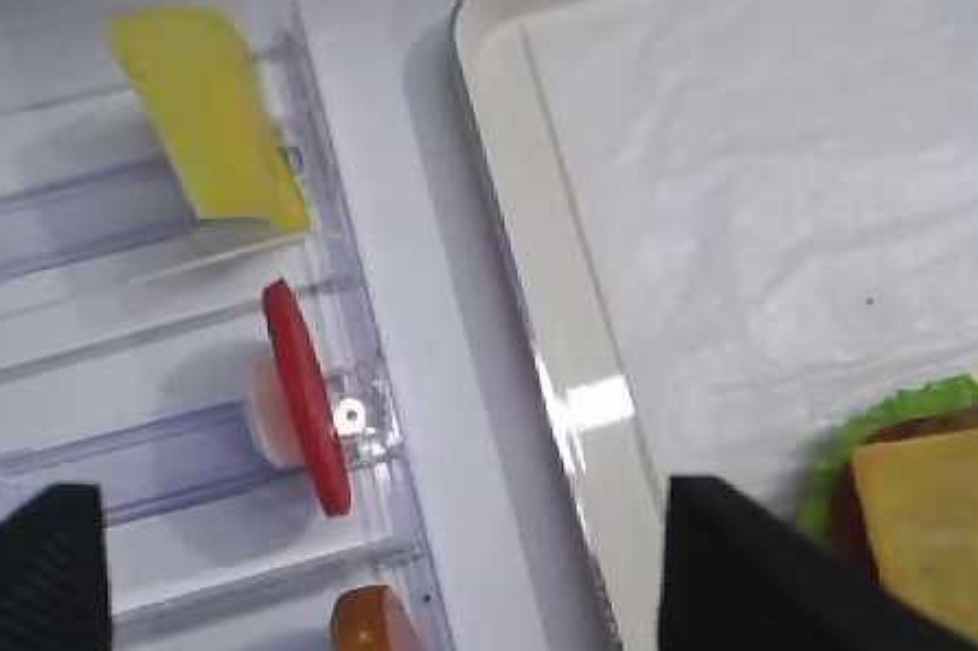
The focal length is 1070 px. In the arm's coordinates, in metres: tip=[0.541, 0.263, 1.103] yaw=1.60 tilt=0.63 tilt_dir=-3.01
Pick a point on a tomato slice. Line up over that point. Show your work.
Tomato slice: pixel (305, 395)
Spot straight below the gripper: (433, 573)
Error right in the picture ~ -0.040 m
Error up in the picture ~ 0.057 m
Picture right, in the arm's axes = (cos(yaw), sin(yaw)) = (cos(1.60), sin(1.60)) = (-0.029, 1.000)
Picture up, in the arm's axes = (-sin(yaw), cos(yaw)) = (-1.000, -0.029)
Move = error right * picture right + error up * picture up = -0.040 * (-0.029, 1.000) + 0.057 * (-1.000, -0.029) = (-0.056, -0.042) m
Target = tip + move = (0.541, 0.263) + (-0.056, -0.042) = (0.485, 0.221) m
Length of the move = sqrt((-0.056)**2 + (-0.042)**2) = 0.070 m
Lined up to begin with (within 0.02 m)? 0.070 >= 0.02, so no
